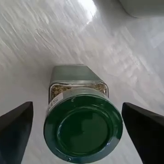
the upright green-lidded jar at (81,114) distance to camera = 3 inches
